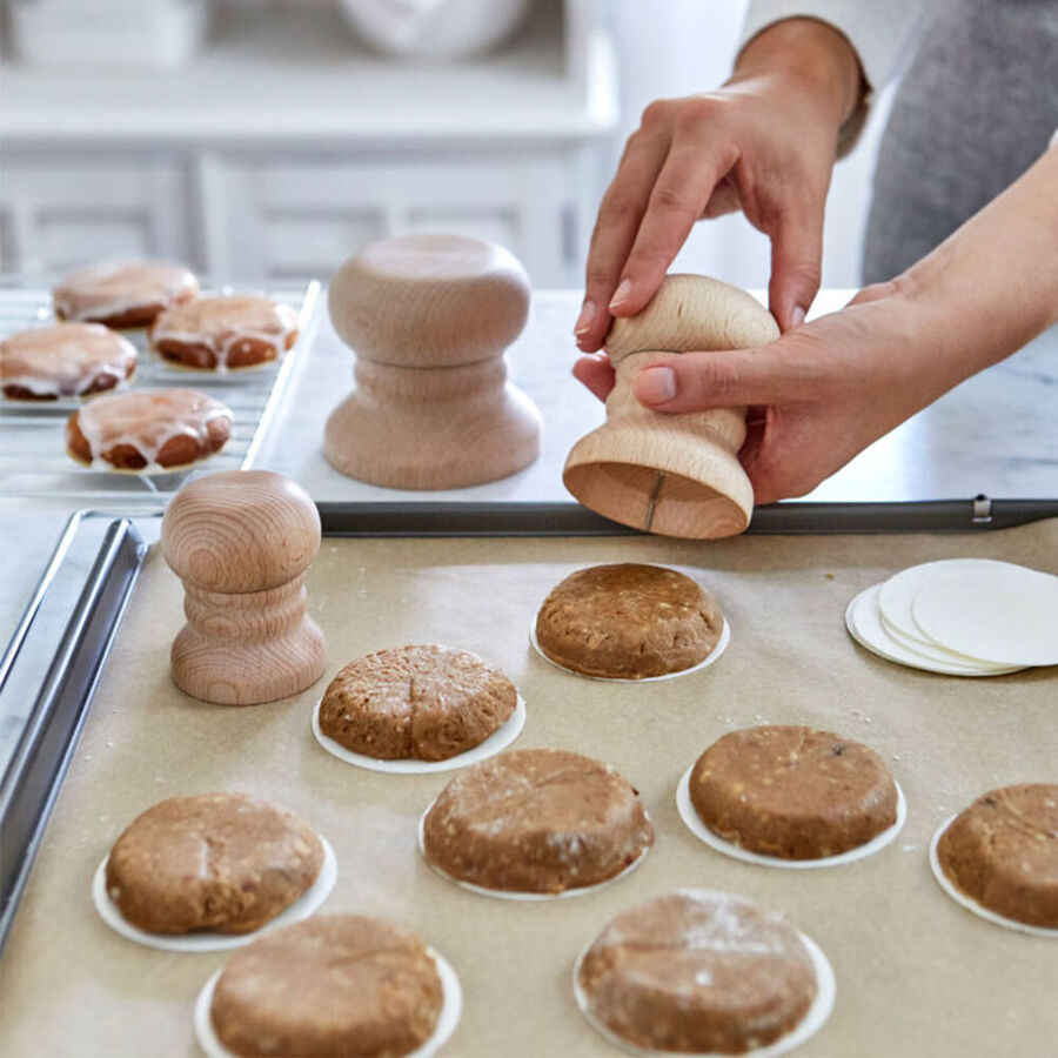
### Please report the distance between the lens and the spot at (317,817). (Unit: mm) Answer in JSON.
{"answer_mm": 725}

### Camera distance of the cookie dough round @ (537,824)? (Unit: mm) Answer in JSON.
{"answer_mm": 695}

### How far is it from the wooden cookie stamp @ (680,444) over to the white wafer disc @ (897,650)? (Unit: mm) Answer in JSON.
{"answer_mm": 105}

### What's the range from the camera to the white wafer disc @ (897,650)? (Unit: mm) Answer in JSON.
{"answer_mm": 798}

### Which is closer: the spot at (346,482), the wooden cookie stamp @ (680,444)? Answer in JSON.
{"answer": "wooden cookie stamp @ (680,444)"}

